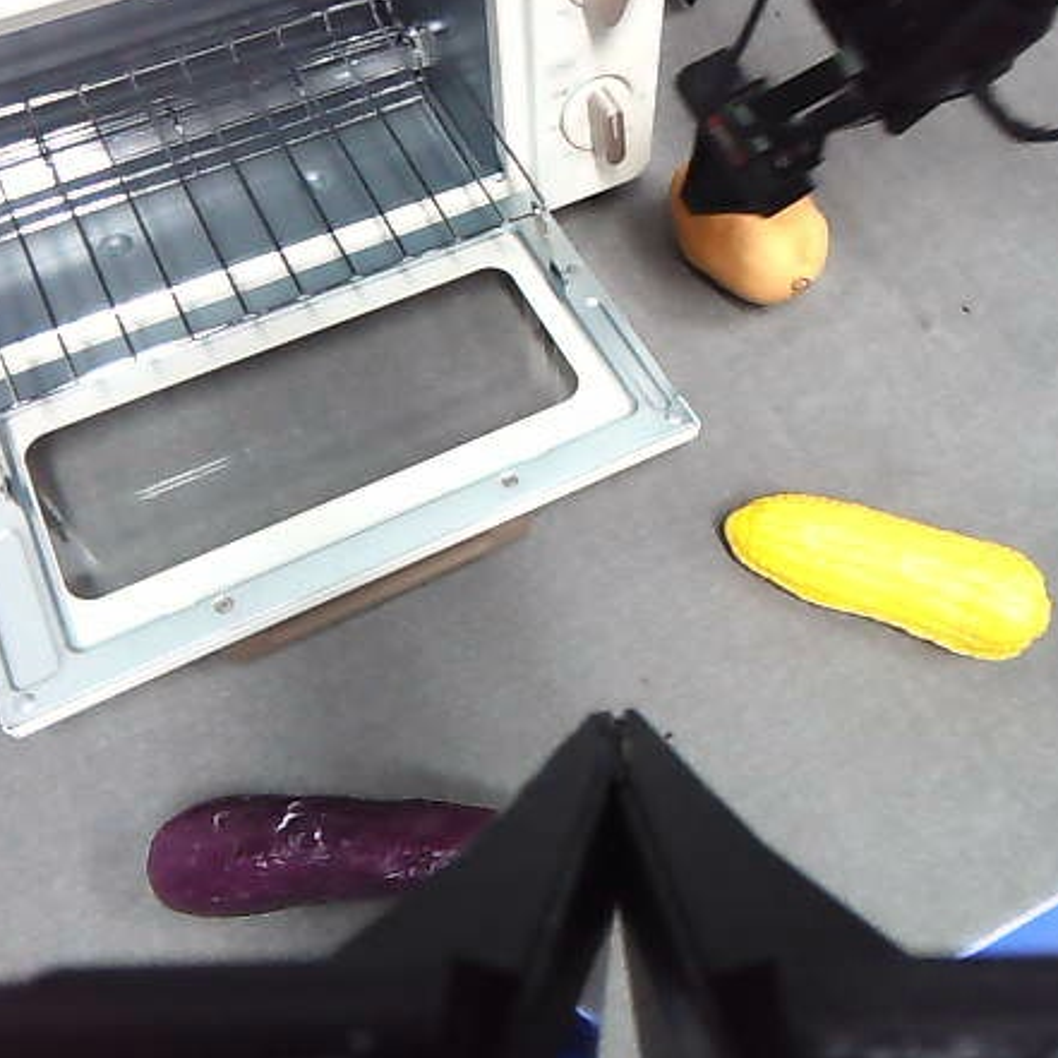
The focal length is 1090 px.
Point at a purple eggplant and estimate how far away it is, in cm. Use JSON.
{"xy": [267, 850], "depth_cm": 38.5}
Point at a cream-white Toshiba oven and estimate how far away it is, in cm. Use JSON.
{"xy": [236, 322], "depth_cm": 50.1}
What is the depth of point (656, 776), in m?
0.110
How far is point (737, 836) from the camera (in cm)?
9.7
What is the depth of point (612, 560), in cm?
49.1
